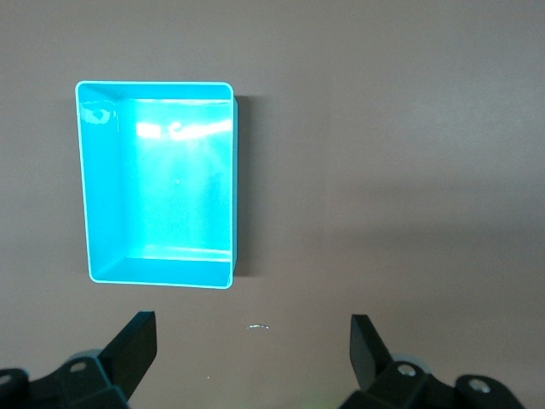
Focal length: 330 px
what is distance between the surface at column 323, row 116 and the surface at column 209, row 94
My estimate is 19.8 centimetres.
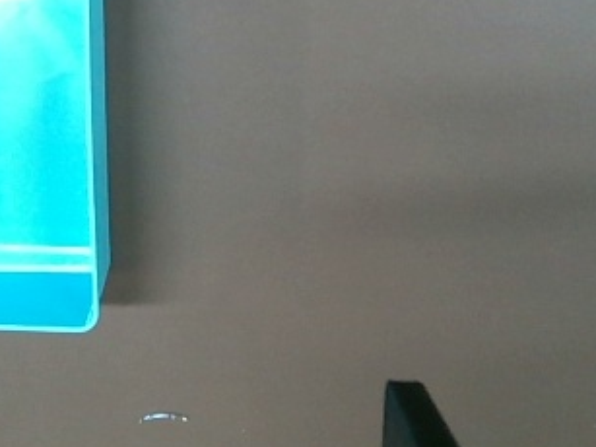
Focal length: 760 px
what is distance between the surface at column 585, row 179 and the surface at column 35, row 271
My estimate is 46.3 centimetres.
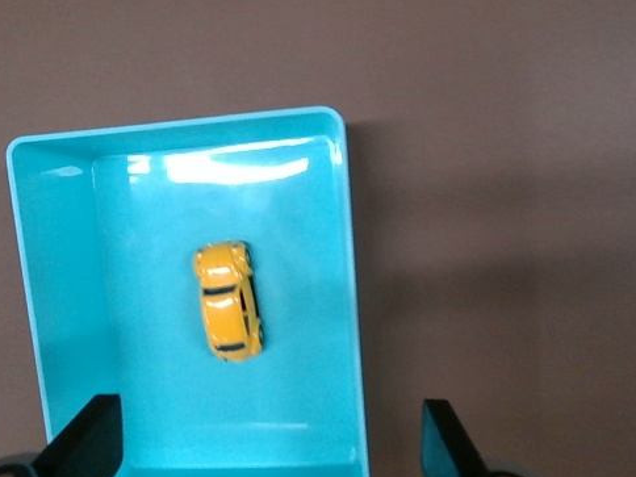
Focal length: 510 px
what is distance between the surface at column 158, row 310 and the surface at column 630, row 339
My estimate is 41.4 centimetres.
